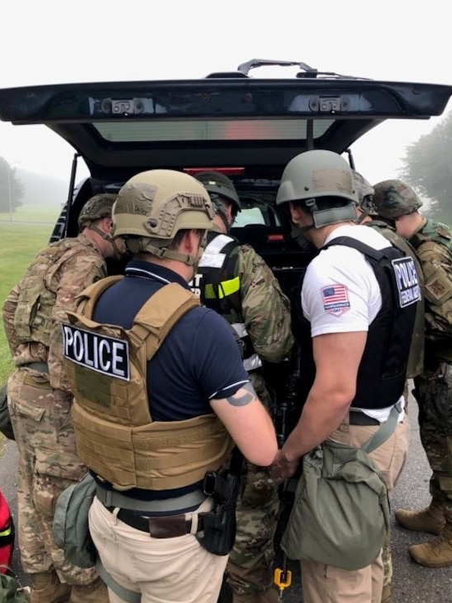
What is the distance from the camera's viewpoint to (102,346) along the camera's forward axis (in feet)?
4.45

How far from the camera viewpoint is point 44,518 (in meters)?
2.39

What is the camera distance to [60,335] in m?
2.20

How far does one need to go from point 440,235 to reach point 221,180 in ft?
4.01

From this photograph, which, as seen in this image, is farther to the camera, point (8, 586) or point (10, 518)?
point (10, 518)

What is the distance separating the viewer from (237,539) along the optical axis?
230cm

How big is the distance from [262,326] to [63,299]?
0.91 m

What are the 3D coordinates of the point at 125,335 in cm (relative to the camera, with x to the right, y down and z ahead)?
(-26, 9, 128)

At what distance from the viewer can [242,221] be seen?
4096mm

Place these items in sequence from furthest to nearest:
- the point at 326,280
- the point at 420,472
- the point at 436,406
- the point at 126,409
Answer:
the point at 420,472, the point at 436,406, the point at 326,280, the point at 126,409

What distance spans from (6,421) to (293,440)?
2014 millimetres

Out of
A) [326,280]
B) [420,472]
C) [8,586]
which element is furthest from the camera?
[420,472]

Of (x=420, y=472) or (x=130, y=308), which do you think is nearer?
(x=130, y=308)

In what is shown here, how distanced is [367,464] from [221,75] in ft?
5.59

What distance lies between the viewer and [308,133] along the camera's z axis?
247 centimetres

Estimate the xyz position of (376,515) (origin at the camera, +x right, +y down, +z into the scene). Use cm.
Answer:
(51, 73, 167)

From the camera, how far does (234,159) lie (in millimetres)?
3202

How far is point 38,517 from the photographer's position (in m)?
2.43

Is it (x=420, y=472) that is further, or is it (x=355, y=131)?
(x=420, y=472)

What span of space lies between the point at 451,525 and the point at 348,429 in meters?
1.35

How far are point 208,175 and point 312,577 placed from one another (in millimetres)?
1754

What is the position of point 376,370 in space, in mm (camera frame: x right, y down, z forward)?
(540, 248, 1783)

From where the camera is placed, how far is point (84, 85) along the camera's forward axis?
1.94m
